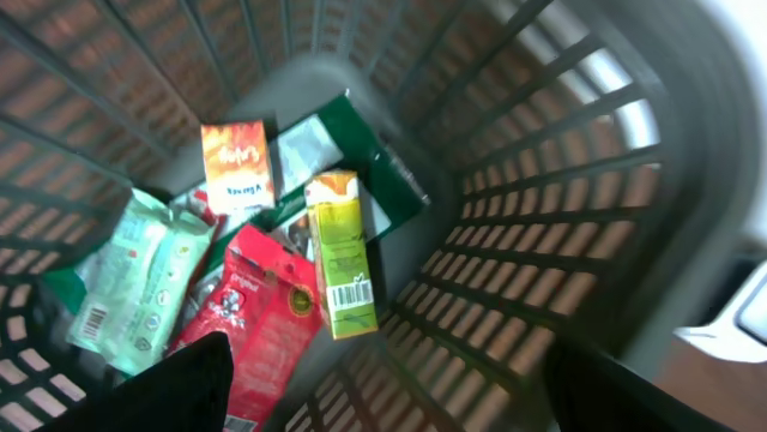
> Find the displacement vector from the gripper fingertips to the red pack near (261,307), in centimeters, with components along the camera axes, x right, y down, z forward.
(-10.1, 4.1, 22.4)
